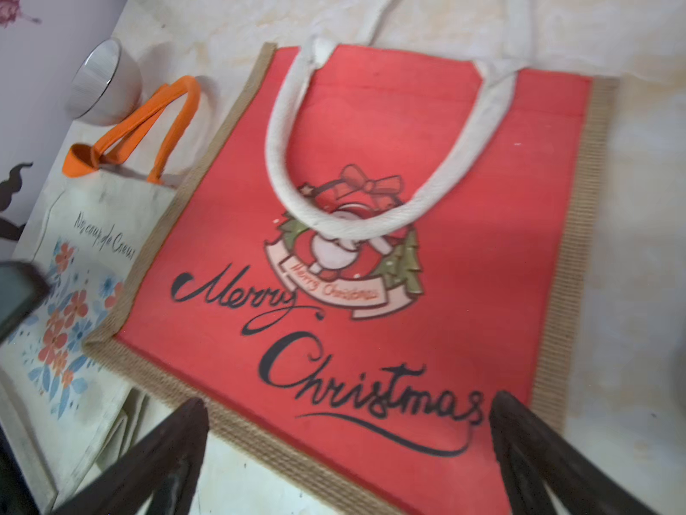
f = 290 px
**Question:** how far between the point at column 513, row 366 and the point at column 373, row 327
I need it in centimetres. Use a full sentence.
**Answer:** The actual distance between the point at column 513, row 366 and the point at column 373, row 327 is close to 7.4 cm.

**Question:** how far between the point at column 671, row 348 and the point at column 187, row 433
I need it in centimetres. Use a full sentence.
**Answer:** The actual distance between the point at column 671, row 348 and the point at column 187, row 433 is close to 21.0 cm.

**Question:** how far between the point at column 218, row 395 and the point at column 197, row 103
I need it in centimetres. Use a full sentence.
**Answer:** The actual distance between the point at column 218, row 395 and the point at column 197, row 103 is close to 30.4 cm.

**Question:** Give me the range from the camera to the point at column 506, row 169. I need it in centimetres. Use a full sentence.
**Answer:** Relative to the camera, the point at column 506, row 169 sits at a depth of 17.7 cm.

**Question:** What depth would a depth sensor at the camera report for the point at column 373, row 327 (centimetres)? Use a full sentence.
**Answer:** The camera's distance to the point at column 373, row 327 comes out to 17.0 cm.

